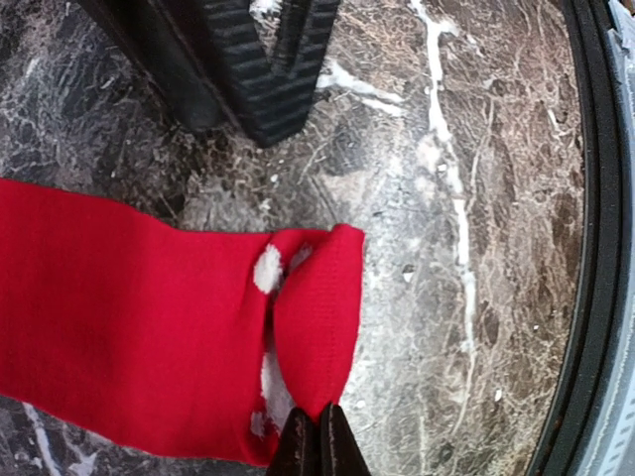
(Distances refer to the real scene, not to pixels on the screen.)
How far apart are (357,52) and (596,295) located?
0.548ft

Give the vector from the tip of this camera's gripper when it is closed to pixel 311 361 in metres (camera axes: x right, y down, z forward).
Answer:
(-0.002, -0.019, -0.002)

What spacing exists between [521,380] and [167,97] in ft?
0.55

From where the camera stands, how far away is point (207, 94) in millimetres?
79

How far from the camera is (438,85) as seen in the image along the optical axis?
119 mm

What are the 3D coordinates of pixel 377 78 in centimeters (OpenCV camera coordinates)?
(2.5, -5.9, 11.4)

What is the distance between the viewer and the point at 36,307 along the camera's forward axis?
86mm

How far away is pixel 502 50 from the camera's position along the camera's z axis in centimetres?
12.8

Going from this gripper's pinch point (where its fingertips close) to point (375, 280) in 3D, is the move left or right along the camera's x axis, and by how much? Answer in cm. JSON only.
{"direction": "right", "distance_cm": 2.0}

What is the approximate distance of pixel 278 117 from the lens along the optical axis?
0.222 ft

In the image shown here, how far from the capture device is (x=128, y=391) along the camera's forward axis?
0.289ft

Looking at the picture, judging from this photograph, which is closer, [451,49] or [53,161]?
[53,161]

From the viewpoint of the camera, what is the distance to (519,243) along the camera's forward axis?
0.12 meters

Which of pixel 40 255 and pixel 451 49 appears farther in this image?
pixel 451 49

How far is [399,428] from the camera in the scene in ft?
0.36

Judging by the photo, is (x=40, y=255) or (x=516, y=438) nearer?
(x=40, y=255)

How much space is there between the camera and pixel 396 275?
4.42 inches

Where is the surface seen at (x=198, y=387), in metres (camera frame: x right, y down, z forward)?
(-0.034, 0.045, 0.094)

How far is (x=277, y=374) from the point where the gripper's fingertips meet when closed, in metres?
0.02

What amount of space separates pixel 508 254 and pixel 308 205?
0.08m

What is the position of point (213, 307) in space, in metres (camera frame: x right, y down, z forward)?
(-0.028, 0.020, 0.096)

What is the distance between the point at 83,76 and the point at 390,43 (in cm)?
11.7

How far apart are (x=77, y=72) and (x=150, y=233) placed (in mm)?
70

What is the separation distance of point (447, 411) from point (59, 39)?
0.21 meters

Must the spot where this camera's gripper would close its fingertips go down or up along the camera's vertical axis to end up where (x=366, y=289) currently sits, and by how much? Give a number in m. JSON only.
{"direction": "up", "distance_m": 0.035}
